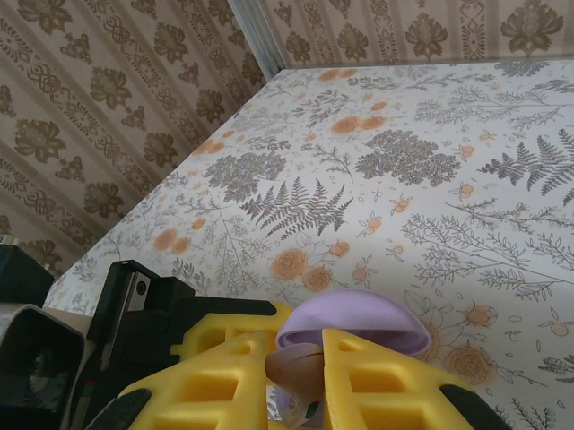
Point (421, 167) closer than point (322, 89)?
Yes.
Point (509, 78) closer than point (116, 365)?
No.
Point (9, 302) closer than point (436, 225)?
Yes.
distance camera point (263, 98)
Approx. 0.689 m.
Point (421, 167) and point (9, 302): distance?
Approx. 0.379 m.
